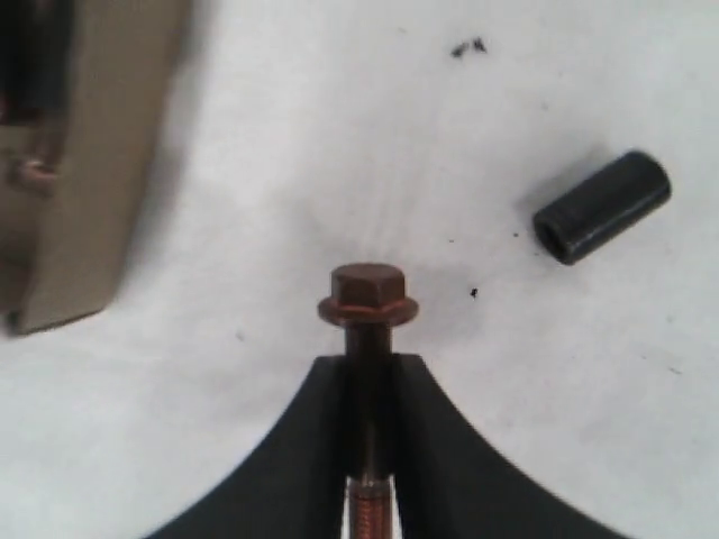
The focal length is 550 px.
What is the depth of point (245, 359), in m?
0.157
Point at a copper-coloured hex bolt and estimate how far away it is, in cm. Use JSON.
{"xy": [366, 309], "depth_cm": 10.5}
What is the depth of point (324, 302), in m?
0.111
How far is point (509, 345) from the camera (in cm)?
16.1
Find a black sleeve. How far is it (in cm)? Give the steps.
Position in the image: (601, 208)
Edges: (584, 179), (620, 233)
Size in the image = sqrt((620 - 584)^2 + (233 - 179)^2) = 65 px
True size ≈ 1.7 cm
Distance from the camera = focal length * true size / size in the image = 550 * 1.7 / 65 = 14.4 cm
